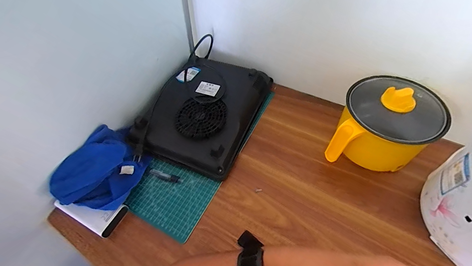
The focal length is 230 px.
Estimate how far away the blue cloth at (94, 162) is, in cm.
51.0
